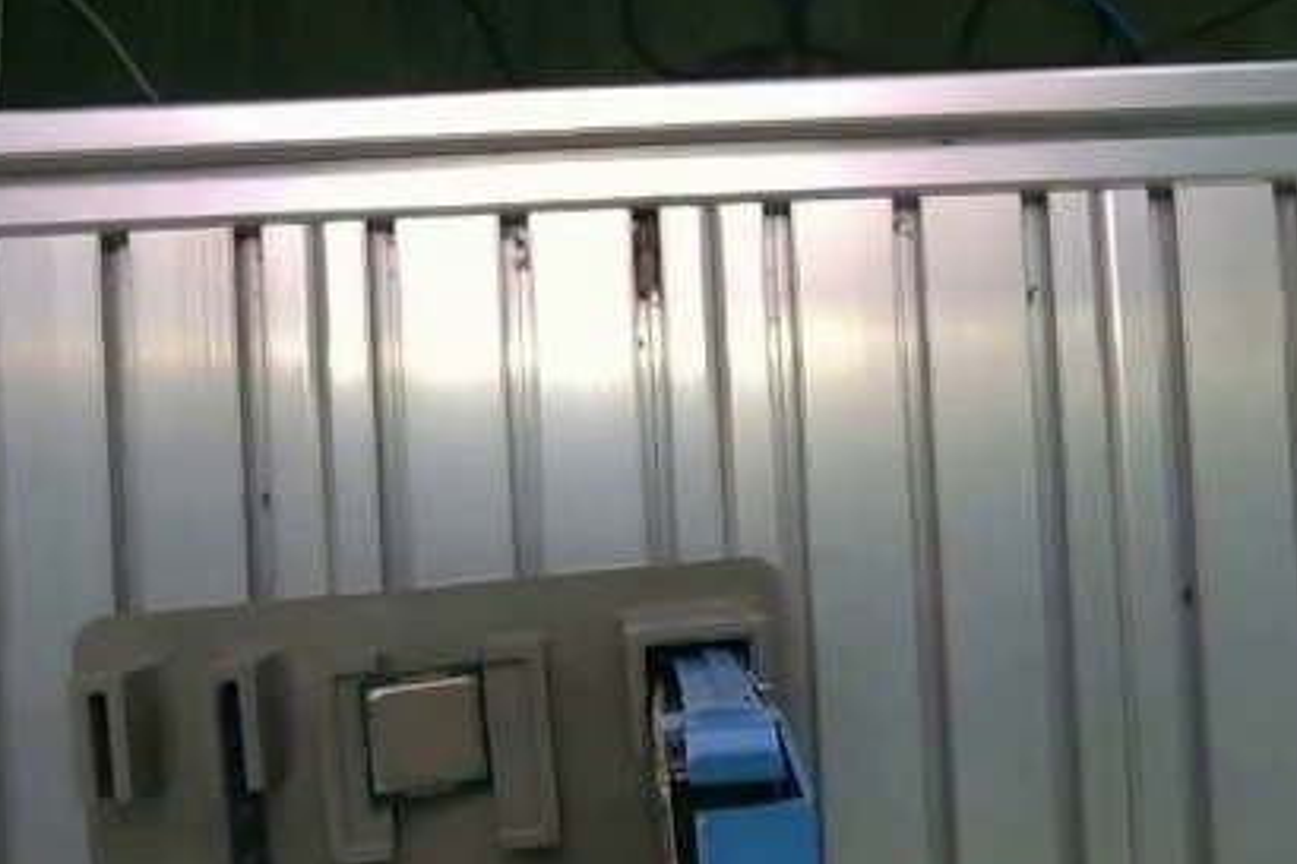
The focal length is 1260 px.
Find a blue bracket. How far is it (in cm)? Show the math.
Location: (741, 773)
Opposite edges: (693, 812), (812, 791)
Apparent size = sqrt((812 - 693)^2 + (812 - 791)^2) = 121 px
Actual size ≈ 2.1 cm
Depth = focal length * actual size / apparent size = 1260 * 2.1 / 121 = 21.9 cm
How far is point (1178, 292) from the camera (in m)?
0.390
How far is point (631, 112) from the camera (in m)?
0.382
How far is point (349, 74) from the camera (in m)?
1.224
